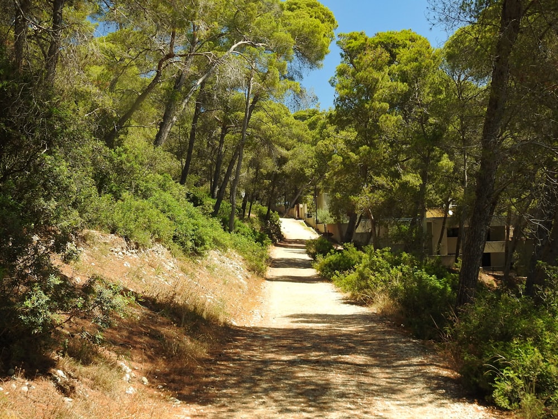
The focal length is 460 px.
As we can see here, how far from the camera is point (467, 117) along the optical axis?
416 inches

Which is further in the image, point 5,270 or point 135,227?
point 135,227

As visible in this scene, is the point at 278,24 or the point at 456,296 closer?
the point at 456,296

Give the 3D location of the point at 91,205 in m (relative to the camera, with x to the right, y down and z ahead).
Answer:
(-2.55, -0.06, 6.27)

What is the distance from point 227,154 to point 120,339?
87.2 feet

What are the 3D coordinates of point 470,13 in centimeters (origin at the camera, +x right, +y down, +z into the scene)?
(400, -410, 961)

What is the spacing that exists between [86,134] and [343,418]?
505 cm

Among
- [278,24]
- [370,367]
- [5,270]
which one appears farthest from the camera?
[278,24]

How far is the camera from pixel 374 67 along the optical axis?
2197 centimetres

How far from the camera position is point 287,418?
16.2 feet

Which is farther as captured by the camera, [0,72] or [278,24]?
[278,24]

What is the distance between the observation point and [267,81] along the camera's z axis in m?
21.7

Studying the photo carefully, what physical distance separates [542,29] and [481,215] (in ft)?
13.3

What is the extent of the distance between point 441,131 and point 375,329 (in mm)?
11208

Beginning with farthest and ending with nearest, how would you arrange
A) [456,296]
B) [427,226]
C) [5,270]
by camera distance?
[427,226], [456,296], [5,270]

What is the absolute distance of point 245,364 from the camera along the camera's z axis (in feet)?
23.7

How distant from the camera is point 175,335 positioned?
7.55 meters

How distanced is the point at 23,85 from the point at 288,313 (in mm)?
8773

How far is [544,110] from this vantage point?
9.81 m

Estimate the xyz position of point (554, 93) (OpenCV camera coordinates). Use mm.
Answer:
(5357, -2252, 8938)

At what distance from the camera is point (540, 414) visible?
4758 millimetres

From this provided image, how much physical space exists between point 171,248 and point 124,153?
351cm

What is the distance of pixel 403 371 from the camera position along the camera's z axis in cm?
675
